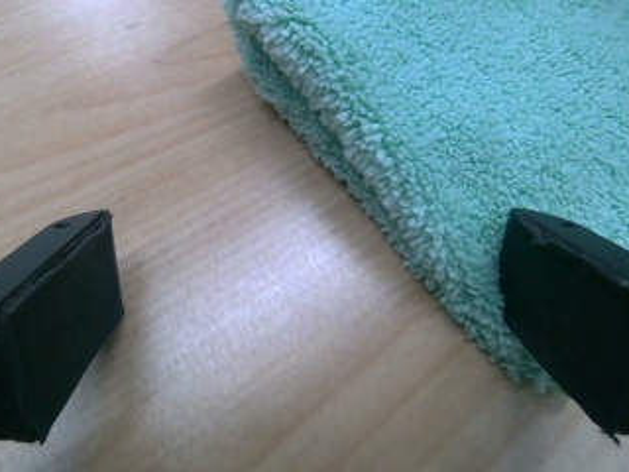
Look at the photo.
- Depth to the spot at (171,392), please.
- Close to 3.5 in.
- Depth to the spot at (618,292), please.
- Close to 2.6 in.
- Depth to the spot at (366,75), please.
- Close to 3.8 in.
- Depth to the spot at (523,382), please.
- Close to 3.8 in.
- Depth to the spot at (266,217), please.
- Close to 4.3 in.
